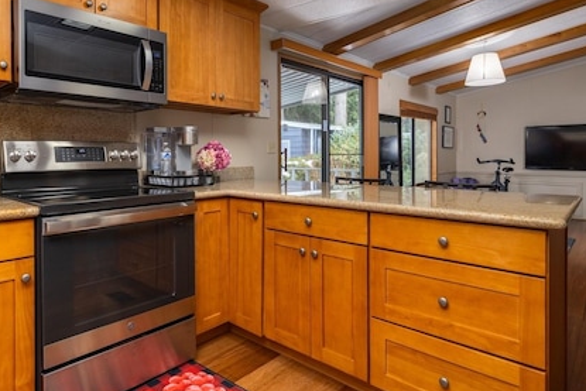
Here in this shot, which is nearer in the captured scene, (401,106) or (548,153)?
(401,106)

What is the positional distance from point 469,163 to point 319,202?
6.85 meters

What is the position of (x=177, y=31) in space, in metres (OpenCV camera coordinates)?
(-0.66, -0.93, 2.11)

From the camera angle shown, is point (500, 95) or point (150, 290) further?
point (500, 95)

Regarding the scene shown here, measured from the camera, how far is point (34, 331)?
1421 mm

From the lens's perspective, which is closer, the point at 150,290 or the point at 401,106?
the point at 150,290

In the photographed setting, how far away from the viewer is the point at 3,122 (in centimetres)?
172

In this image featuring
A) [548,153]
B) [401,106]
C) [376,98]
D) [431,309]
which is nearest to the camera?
[431,309]

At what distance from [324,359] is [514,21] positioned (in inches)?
155

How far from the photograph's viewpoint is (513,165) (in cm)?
741

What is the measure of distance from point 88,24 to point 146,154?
841 millimetres

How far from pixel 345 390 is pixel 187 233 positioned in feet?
3.30

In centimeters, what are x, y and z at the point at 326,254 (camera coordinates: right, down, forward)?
(14, 26, 180)

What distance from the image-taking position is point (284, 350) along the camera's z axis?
208 cm

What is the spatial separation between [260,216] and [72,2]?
4.43 feet

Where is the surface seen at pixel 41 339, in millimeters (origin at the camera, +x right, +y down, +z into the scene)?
(-936, 530, 1422)

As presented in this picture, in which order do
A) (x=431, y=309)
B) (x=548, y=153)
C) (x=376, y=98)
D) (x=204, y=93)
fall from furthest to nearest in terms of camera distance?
(x=548, y=153) → (x=376, y=98) → (x=204, y=93) → (x=431, y=309)

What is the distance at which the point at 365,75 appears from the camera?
4.58 metres

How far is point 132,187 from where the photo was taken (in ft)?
7.05

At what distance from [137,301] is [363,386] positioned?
3.45 ft

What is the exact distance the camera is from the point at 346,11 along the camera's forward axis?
2.81 meters

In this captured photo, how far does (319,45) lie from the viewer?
3770 mm

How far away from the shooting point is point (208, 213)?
2.05m
